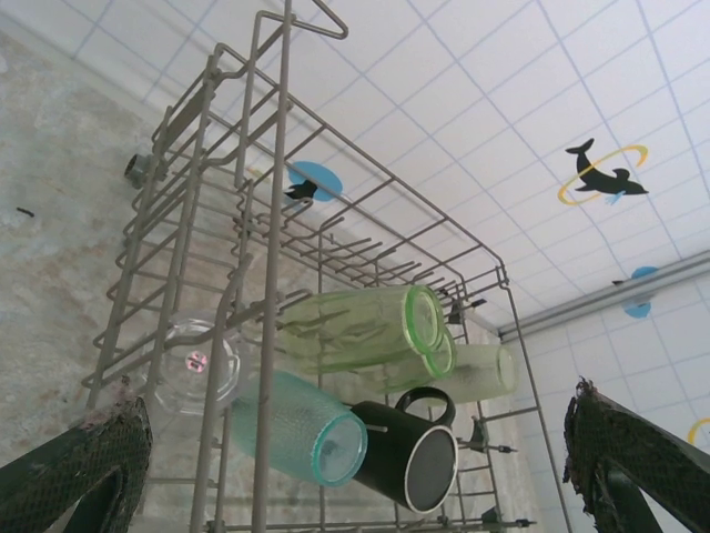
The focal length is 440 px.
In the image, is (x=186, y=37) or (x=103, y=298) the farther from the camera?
(x=186, y=37)

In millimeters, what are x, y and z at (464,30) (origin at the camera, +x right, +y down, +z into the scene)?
(116, -250, 453)

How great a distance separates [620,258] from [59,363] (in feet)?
2.863

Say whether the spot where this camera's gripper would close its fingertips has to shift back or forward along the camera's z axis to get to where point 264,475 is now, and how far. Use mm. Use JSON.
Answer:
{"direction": "forward", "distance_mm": 48}

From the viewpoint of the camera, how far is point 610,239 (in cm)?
76.1

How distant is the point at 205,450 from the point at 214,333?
0.173ft

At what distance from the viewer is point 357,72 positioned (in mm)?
489

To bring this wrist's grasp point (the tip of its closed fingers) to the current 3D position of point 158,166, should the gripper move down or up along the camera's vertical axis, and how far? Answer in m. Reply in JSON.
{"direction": "up", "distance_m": 0.122}

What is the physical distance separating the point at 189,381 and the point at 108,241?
20.5cm

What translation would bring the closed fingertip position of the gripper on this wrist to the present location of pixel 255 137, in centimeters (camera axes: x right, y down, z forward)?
(-6.2, -11.4, 17.4)

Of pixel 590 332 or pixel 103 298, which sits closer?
pixel 103 298

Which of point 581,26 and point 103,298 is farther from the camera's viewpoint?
point 581,26

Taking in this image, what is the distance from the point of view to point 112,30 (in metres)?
0.441

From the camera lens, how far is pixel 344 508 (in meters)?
0.456

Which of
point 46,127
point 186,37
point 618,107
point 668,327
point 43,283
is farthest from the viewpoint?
point 668,327

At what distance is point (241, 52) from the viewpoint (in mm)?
465

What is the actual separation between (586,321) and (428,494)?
0.681m

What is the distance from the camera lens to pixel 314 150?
58.0cm

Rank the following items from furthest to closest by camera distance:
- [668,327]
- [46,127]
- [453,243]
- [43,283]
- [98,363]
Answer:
[668,327]
[453,243]
[46,127]
[43,283]
[98,363]

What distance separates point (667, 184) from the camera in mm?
653

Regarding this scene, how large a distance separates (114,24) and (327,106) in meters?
0.234

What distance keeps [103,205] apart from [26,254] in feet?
0.274

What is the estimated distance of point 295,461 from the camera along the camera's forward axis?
313 mm

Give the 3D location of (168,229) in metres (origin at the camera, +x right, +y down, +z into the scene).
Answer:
(-0.187, -0.040, 0.436)

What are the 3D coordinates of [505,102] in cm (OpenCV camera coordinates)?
(18.5, -20.2, 52.8)

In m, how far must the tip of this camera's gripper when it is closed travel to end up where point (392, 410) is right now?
0.359

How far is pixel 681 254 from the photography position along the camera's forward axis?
2.641 ft
